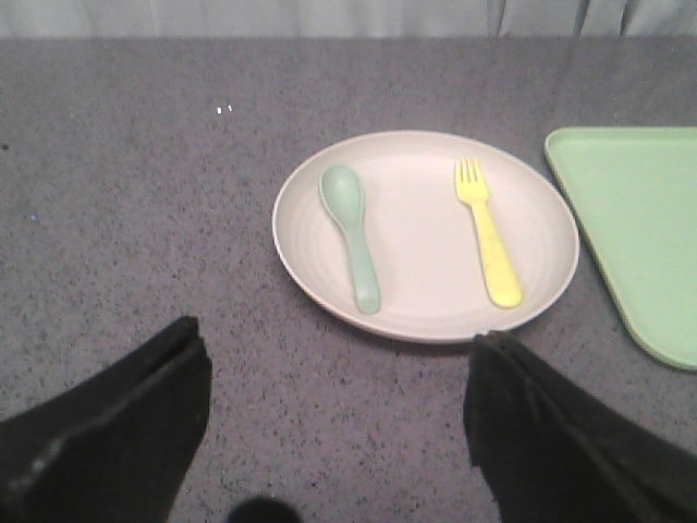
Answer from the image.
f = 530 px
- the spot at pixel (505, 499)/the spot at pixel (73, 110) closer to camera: spot at pixel (505, 499)
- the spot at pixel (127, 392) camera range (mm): 80
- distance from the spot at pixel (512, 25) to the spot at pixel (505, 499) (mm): 692
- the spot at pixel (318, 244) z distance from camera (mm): 412
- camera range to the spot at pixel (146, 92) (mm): 579
